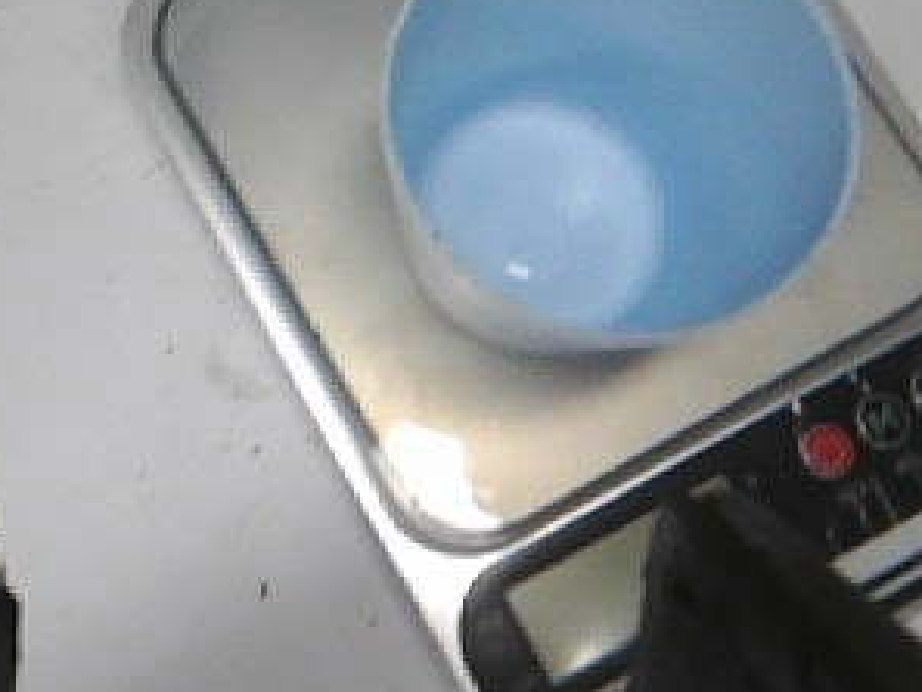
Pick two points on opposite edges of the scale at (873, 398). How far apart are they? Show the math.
Physical size ≈ 14.5 cm
Edge pixels: (311, 412), (899, 96)
Size in pixels = √((899 − 311)² + (412 − 96)²) = 668 px
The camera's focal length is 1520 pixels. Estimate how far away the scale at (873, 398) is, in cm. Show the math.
Distance from the camera = focal length × physical size ÷ size in pixels = 1520 × 14.5 ÷ 668 = 33.0 cm
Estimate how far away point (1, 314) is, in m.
0.348
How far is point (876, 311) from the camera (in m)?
0.321
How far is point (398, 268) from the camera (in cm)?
31.5
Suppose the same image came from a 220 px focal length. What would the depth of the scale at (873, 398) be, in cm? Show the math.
Distance from the camera = focal length × physical size ÷ size in pixels = 220 × 14.5 ÷ 668 = 4.8 cm
